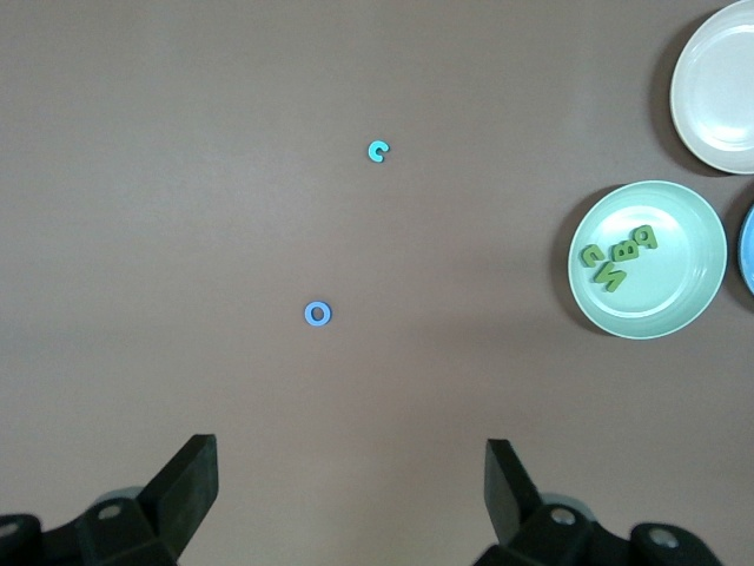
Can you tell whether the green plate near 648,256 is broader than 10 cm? Yes.
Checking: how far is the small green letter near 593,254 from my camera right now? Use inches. 22.8 in.
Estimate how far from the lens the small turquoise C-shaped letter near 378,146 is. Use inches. 22.2 in.
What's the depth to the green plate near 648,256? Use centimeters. 58.2 cm.
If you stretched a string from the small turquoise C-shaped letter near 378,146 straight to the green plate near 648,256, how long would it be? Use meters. 0.372 m.
